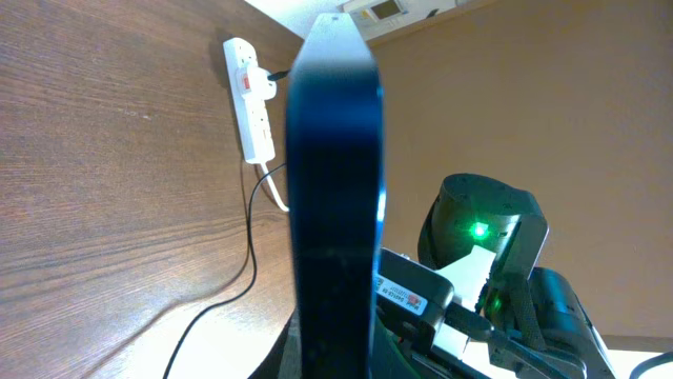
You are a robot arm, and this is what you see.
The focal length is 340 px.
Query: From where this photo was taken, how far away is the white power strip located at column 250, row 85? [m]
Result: Its depth is about 0.530 m.
